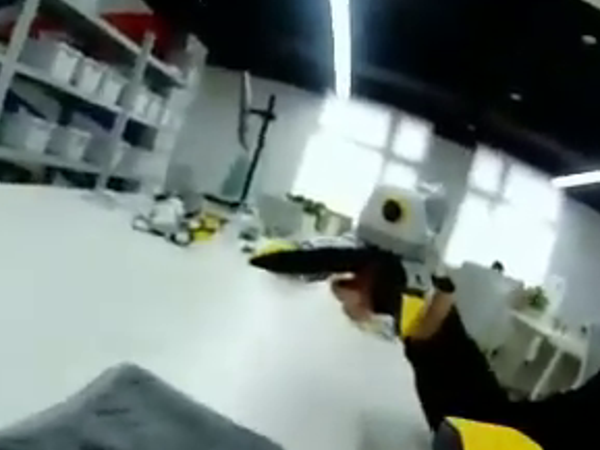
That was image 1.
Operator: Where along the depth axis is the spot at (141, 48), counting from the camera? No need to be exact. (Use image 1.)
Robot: Around 3.4 meters
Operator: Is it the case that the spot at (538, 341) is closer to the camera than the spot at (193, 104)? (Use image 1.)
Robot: Yes
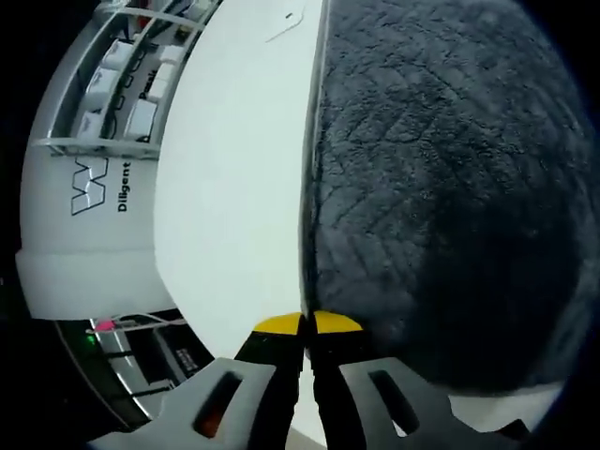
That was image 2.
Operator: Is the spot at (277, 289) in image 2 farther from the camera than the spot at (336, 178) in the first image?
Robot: No
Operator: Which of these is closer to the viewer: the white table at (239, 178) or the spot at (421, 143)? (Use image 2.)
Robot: The spot at (421, 143)
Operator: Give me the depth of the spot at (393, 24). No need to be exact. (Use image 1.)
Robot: Around 3.9 meters
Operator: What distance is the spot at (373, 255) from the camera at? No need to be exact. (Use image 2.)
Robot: Around 0.1 meters
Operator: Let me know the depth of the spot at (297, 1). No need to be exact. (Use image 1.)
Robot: Around 3.8 meters
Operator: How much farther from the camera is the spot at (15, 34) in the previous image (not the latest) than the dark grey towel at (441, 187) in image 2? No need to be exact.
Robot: 1.9 meters
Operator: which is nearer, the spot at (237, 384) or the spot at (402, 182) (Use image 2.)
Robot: The spot at (237, 384)
